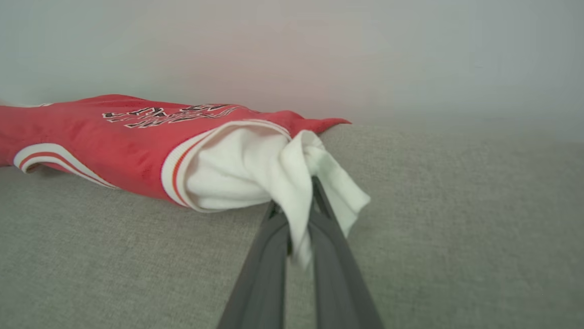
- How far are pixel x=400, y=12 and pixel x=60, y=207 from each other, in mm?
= 386
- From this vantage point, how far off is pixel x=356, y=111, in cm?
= 39.6
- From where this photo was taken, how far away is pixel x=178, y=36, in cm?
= 35.0
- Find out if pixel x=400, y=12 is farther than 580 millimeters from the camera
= no
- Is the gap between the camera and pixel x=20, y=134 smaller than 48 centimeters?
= yes
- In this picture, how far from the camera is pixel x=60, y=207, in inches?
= 7.8
